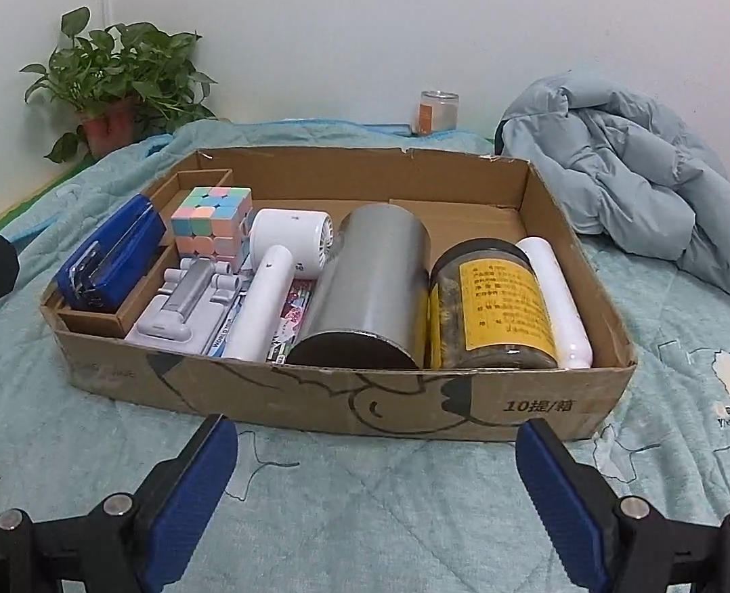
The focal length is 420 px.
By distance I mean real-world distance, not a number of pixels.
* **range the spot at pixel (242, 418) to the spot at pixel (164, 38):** 0.91 m
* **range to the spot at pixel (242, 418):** 0.25 m
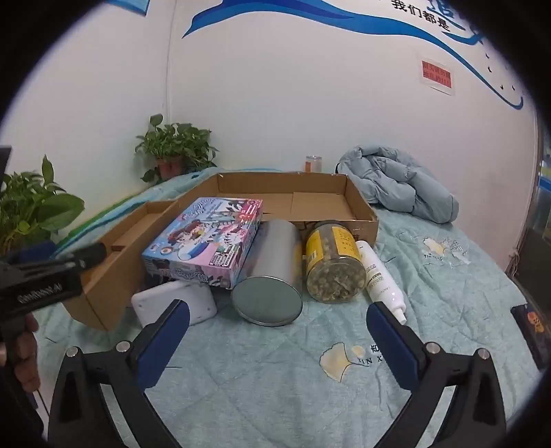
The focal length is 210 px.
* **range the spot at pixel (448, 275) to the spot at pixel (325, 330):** 0.27 m
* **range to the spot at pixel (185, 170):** 1.04 m
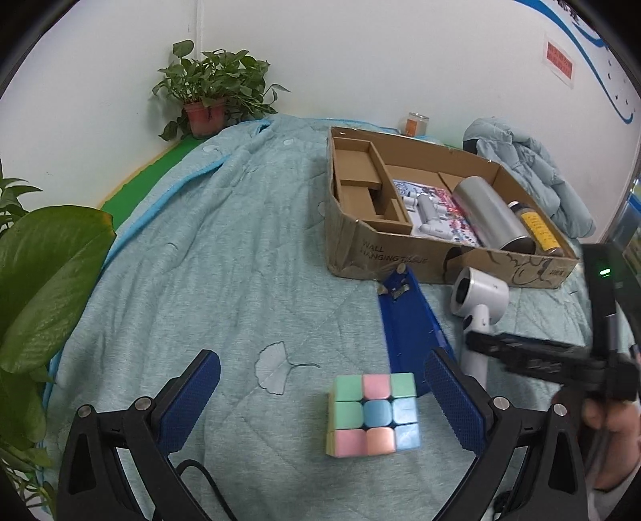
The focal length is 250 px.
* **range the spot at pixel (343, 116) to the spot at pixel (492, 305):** 0.92 m
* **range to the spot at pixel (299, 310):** 0.26 m
